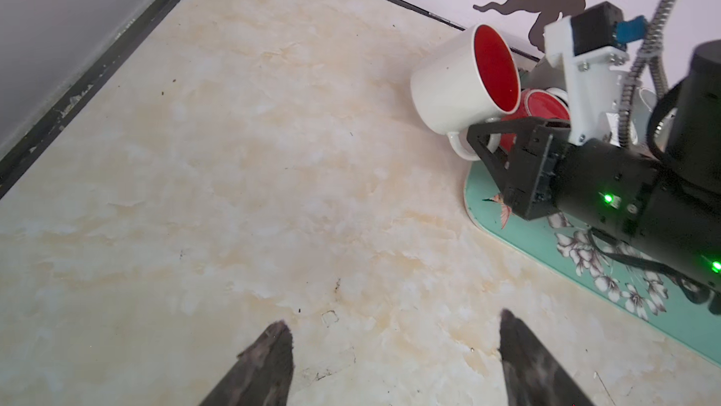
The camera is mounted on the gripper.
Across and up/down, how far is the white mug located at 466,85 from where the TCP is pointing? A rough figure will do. right 0.07m / up 0.00m
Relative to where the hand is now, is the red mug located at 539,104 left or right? right
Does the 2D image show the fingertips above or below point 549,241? below
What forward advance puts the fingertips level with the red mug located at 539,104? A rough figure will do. roughly 0.32m
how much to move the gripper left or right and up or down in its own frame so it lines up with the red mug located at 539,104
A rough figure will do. right 0.18m / down 0.04m
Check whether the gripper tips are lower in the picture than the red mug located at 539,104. yes
